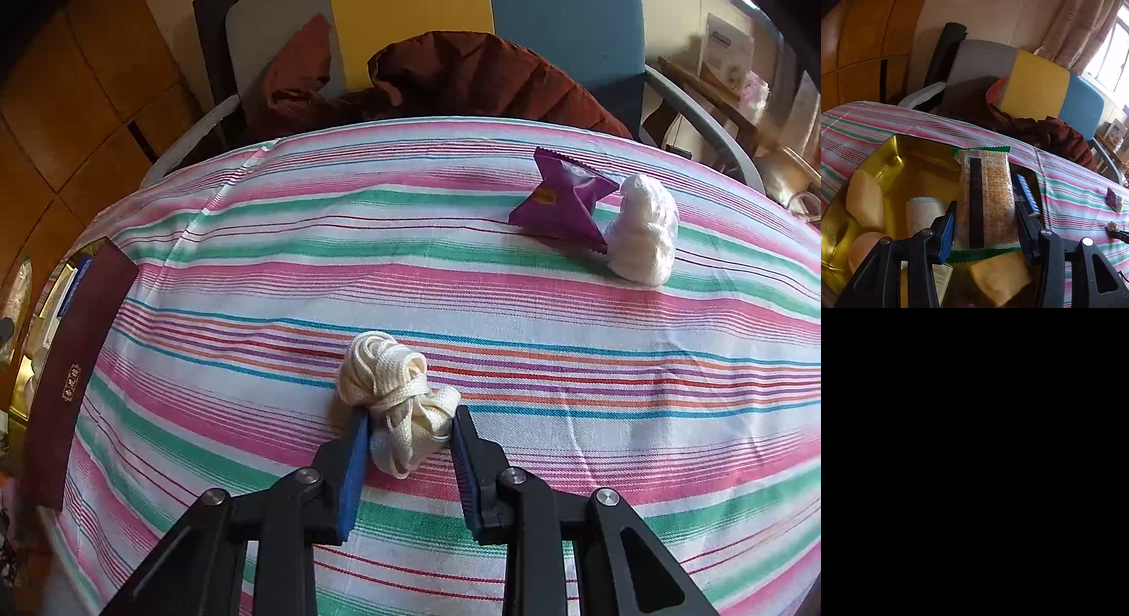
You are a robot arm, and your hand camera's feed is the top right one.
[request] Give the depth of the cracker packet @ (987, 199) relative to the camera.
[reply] 10.5 cm
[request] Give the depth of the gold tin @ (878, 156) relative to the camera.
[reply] 21.2 cm
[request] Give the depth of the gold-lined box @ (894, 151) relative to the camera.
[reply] 25.9 cm
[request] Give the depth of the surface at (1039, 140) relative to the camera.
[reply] 59.7 cm
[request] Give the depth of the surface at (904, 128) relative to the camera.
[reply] 35.6 cm
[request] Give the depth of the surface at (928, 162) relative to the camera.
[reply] 27.7 cm
